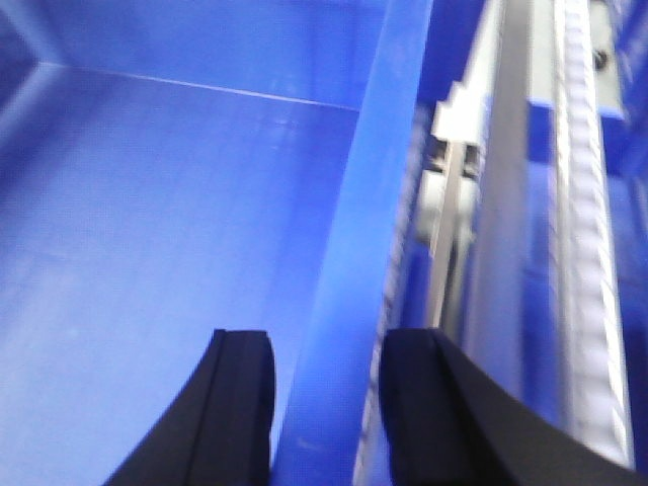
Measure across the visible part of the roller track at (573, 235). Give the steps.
Actual size ~ 4.7 cm
Edge pixels: (553, 237), (610, 232)
Size in the image = sqrt((610 - 553)**2 + (237 - 232)**2) = 57 px
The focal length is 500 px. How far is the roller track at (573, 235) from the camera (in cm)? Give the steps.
Depth = focal length * actual size / size in the image = 500 * 4.7 / 57 = 41.2 cm
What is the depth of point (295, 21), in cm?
32.0
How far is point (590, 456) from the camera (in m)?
0.067
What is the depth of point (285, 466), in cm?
13.7
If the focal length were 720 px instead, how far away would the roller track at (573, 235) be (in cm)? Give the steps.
Depth = focal length * actual size / size in the image = 720 * 4.7 / 57 = 59.4 cm
